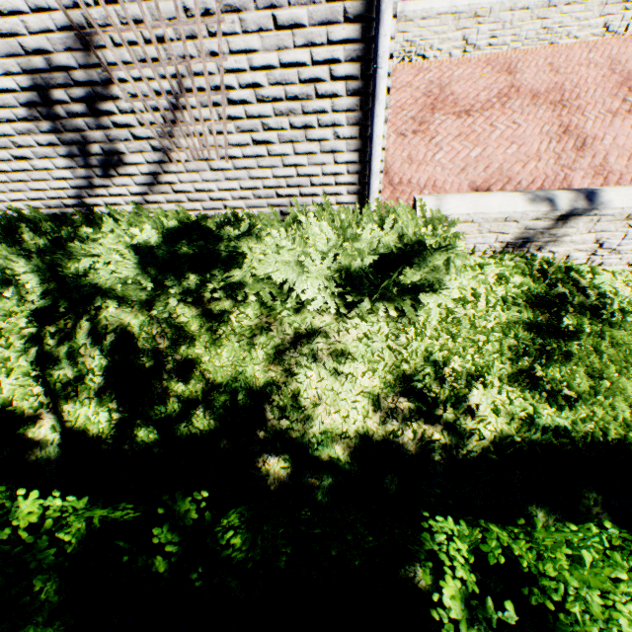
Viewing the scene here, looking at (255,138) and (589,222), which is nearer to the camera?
(255,138)

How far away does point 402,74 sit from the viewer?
6.41 metres

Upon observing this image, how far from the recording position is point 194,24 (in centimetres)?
233

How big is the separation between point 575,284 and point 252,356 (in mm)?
3900

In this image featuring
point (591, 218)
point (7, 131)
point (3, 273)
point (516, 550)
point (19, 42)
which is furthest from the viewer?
point (3, 273)

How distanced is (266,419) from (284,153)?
2731mm

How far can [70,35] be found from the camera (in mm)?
2434

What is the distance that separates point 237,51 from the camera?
2.46 m

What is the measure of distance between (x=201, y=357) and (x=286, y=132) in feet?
8.09

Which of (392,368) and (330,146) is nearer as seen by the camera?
(330,146)

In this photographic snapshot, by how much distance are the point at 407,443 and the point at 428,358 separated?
907mm

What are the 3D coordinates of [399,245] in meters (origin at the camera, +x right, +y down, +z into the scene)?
(0.77, -0.65, 2.91)

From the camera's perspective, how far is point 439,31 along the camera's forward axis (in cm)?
604

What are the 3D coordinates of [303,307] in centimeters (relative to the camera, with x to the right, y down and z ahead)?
(-14, -10, 370)

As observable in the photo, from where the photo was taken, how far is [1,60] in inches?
102

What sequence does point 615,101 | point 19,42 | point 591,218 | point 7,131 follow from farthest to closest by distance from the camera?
point 615,101, point 591,218, point 7,131, point 19,42

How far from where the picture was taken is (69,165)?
3.32 metres

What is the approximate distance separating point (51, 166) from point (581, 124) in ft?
24.0

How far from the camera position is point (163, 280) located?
11.5ft

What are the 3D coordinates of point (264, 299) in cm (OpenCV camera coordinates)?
(-56, -18, 343)

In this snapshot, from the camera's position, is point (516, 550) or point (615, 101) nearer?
point (516, 550)

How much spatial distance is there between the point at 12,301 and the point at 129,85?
3259mm

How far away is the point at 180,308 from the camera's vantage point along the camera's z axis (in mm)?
3727
